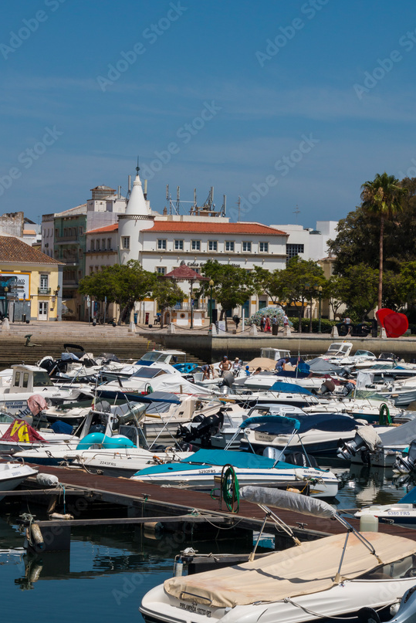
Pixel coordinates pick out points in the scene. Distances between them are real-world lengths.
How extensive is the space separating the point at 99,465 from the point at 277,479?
15.7 feet

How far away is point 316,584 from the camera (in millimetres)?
11780

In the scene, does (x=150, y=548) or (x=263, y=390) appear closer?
(x=150, y=548)

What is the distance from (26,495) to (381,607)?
10.4 metres

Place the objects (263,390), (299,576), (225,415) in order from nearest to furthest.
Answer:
(299,576), (225,415), (263,390)

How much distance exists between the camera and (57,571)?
16.0 metres

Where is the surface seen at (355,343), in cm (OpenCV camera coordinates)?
(1185, 255, 6916)

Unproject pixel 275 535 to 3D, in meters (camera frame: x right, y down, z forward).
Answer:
(1.27, 4.23, 16.30)

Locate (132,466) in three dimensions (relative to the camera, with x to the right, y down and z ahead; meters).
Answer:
(-1.96, 4.02, 22.38)

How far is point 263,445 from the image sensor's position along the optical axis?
25641 mm

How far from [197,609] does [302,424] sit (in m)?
16.4

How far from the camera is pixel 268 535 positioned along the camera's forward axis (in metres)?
18.3

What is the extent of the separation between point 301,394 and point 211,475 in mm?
15026

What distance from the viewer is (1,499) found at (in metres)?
19.6

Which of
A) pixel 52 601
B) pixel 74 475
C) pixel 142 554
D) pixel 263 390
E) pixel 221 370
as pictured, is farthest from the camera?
pixel 221 370

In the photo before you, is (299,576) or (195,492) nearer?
(299,576)

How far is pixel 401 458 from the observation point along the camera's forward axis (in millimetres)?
26134

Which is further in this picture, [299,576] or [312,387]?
[312,387]

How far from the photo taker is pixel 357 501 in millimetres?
23266

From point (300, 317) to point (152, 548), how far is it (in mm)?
58650

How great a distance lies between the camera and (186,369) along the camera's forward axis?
49510mm

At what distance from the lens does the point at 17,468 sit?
19461 millimetres

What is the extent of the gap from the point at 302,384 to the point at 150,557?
24825mm
